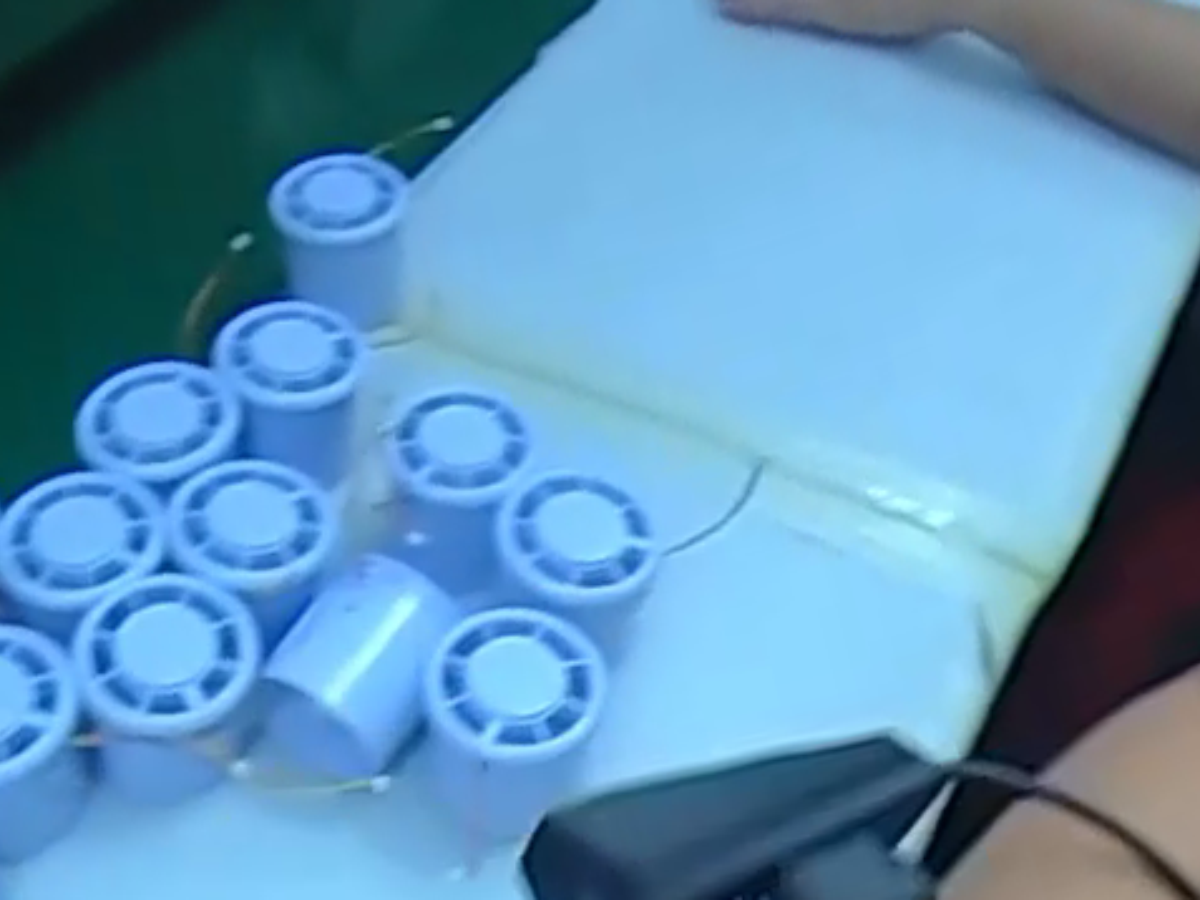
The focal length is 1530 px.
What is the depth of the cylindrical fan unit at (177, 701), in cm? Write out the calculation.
Edges: (166, 573), (166, 804)
True span ≈ 7.5 cm
Span in the image = 804 − 573 = 231 px
Depth = focal length × true span ÷ span in the image = 1530 × 7.5 ÷ 231 = 49.7 cm
